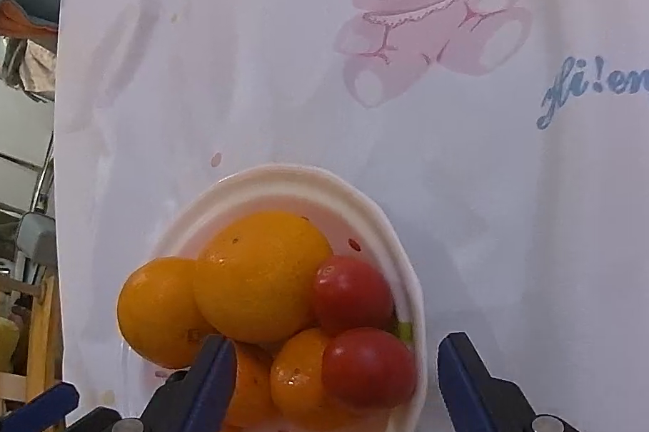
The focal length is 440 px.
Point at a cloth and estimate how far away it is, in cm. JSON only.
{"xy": [640, 161], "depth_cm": 13.3}
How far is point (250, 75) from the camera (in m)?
0.281
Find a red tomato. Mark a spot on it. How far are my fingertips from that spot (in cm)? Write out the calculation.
Where the fingertips would meet: pixel (339, 353), depth ≈ 12.9 cm
Red tomato: pixel (367, 367), depth ≈ 14.1 cm
Forward = object depth − fingertip depth = 14.1 − 12.9 = 1.2 cm
Right of the fingertips ≈ 0.9 cm
Down from the fingertips ≈ 0.8 cm
Distance = √(forward² + right² + down²) = √(1.2² + 0.9² + 0.8²) = 1.7 cm
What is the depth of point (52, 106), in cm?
220.4
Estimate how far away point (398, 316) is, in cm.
16.7
